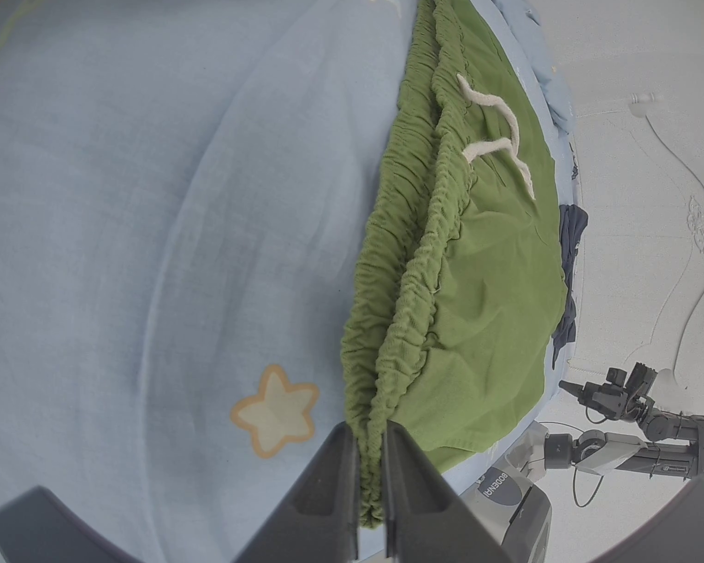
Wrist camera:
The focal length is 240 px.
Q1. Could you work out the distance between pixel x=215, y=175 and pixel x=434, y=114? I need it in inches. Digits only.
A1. 4.5

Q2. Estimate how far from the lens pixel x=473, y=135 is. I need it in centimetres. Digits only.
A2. 12.6

